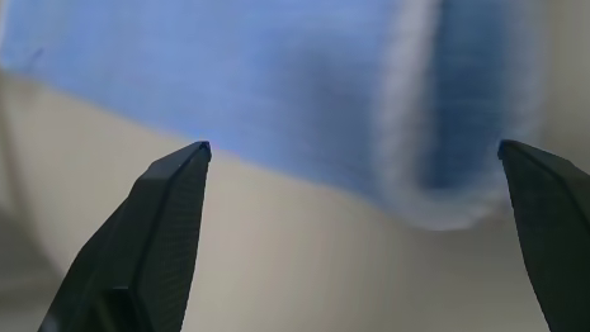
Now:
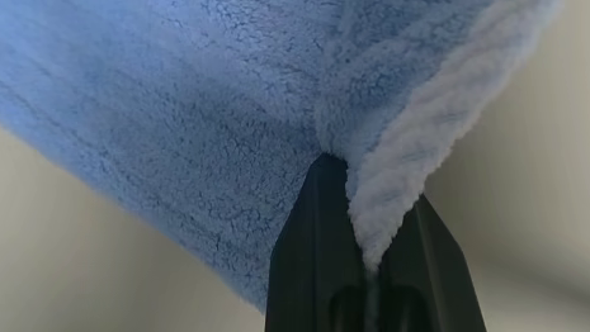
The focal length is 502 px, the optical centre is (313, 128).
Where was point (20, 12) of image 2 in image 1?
[269, 115]
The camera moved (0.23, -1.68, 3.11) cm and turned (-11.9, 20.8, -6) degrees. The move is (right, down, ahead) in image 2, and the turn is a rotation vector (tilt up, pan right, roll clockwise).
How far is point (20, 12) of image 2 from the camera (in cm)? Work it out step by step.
Match in image 1: (269, 115)
Lens distortion: small
Without the rotation = (269, 115) rotated by (11.9, -20.8, 6) degrees = (73, -16)
Disparity in x = 73 - 20 = 53 px
Pixels from centre = 73 - 313 = -240 px
Depth = (focal length × move right - pixels from centre × move ahead) / disparity = (502 × 0.23 - (-240) × 3.11) / 53 = (115.46 - (-746.4)) / 53 = 861.86 / 53 = 16.3 cm
